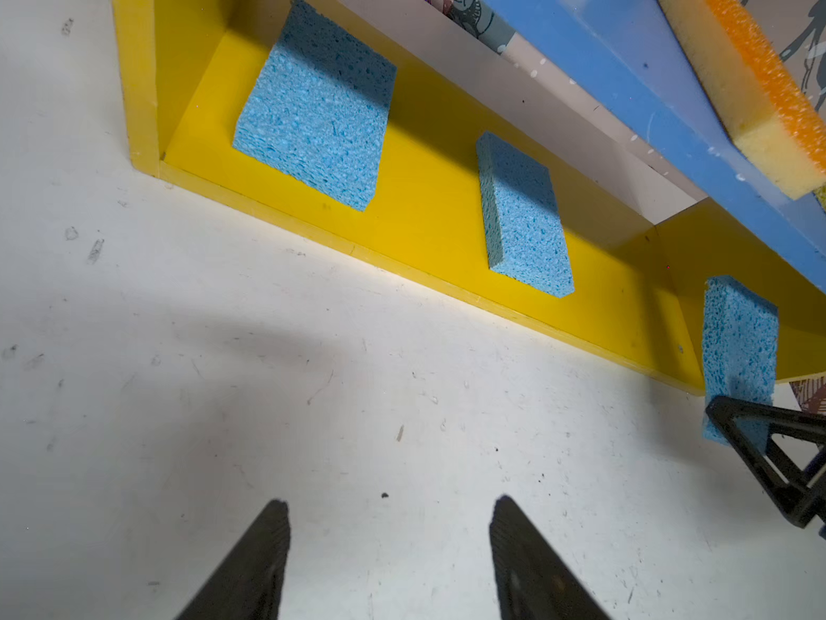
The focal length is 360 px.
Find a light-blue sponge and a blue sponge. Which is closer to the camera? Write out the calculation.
Light-blue sponge: at (740, 315), depth ~ 27.7 cm
Blue sponge: at (311, 124), depth ~ 19.5 cm
Comparison: 19.5 < 27.7
Closer to the camera: blue sponge
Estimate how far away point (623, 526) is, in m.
0.247
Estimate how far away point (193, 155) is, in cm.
17.1
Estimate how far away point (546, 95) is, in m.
0.454
